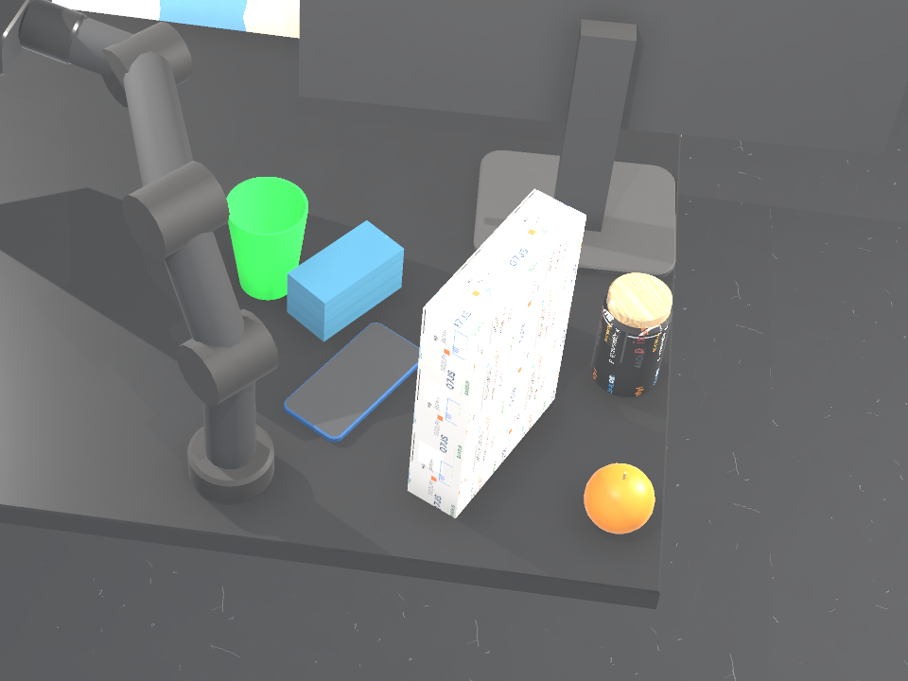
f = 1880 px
[request] Quick check: width of the jar located at (632, 335)?
[A] 1.0 feet [B] 0.2 feet [C] 0.5 feet [D] 0.1 feet
[reply] [B] 0.2 feet
[request] how wide the cup located at (267, 252) is (feet)?
[reply] 0.2 feet
[request] How far apart, point to point, are the cup located at (267, 252) and the jar located at (632, 335)?
[A] 1.2 feet [B] 0.6 feet
[reply] [A] 1.2 feet
[request] longest dimension the cup located at (267, 252)
[A] 0.9 feet [B] 0.4 feet
[reply] [B] 0.4 feet
